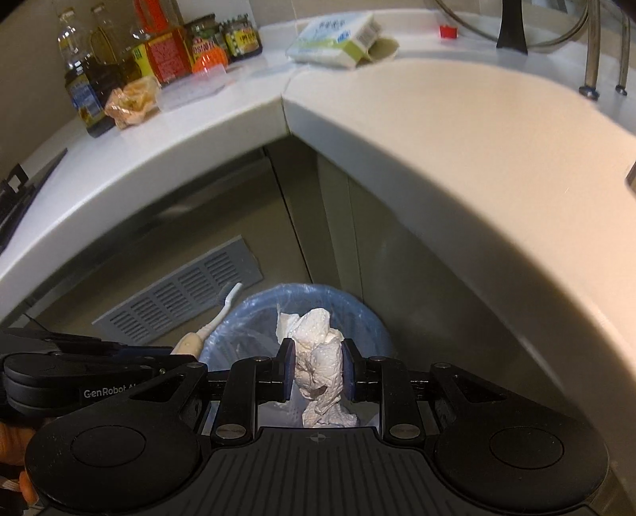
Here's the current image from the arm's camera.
Q: Can you tell how far the blue bin seen at 369,329 is from the camera, in mm?
A: roughly 350 mm
Q: At which pixel can you see a crumpled white paper towel, and how far away, in mm?
A: 318,357, 133 mm
Q: Which one is closer up, the spot at 254,453 or the spot at 107,110?
A: the spot at 254,453
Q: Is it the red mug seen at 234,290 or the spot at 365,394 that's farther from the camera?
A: not in the image
Q: Which has the lower depth value, the spot at 113,214 or the spot at 248,338?
A: the spot at 113,214
Q: Which of the spot at 125,308 and the curved cream stone worktop seen at 437,131 is the camera farther from?
A: the spot at 125,308
